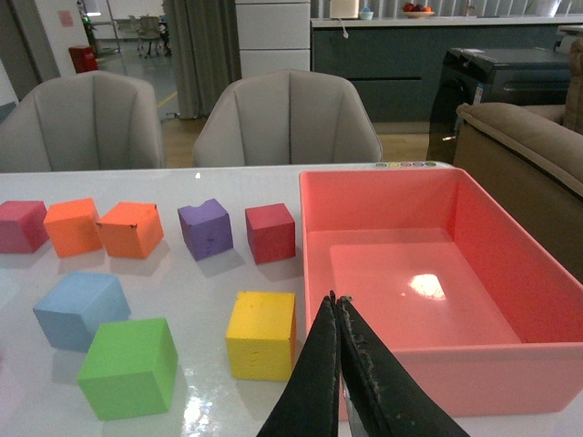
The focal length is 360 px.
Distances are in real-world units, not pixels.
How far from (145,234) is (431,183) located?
0.43 metres

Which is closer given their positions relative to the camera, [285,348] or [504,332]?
[285,348]

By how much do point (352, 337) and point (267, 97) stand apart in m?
0.97

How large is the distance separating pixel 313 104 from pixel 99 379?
2.736 ft

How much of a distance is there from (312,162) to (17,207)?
671 millimetres

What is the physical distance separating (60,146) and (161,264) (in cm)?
71.4

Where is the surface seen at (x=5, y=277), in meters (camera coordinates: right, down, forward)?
(-0.409, 0.078, 0.512)

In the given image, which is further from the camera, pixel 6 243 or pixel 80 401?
pixel 6 243

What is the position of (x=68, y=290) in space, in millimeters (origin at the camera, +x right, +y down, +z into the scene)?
(-239, 73, 384)

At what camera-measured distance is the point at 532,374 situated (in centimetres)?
28.8

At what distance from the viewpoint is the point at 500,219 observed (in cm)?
43.1

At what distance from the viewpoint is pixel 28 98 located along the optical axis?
975mm

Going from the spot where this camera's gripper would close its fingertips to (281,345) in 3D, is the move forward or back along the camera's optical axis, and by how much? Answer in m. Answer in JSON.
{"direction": "forward", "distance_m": 0.231}

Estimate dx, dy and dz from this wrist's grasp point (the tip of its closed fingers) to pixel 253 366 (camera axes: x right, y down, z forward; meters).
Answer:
(-0.046, 0.117, 0.250)

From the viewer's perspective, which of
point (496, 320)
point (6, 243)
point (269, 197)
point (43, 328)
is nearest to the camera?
point (43, 328)

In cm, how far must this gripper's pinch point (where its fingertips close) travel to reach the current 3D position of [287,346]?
24.8

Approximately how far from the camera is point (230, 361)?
13.74 inches

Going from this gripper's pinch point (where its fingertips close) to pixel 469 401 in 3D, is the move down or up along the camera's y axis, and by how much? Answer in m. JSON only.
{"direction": "down", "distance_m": 0.132}

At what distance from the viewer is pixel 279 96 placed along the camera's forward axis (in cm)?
98.4

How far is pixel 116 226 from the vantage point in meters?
0.51

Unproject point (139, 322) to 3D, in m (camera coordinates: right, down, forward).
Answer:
(-0.146, 0.095, 0.344)

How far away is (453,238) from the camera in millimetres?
552

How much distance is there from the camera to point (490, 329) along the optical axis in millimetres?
407

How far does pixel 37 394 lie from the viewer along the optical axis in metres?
0.35

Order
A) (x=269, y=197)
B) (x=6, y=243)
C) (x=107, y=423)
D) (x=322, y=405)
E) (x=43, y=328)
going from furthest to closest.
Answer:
(x=269, y=197) > (x=6, y=243) > (x=43, y=328) > (x=107, y=423) > (x=322, y=405)

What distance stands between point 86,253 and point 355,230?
1.376 ft

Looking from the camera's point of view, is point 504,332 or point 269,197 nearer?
point 504,332
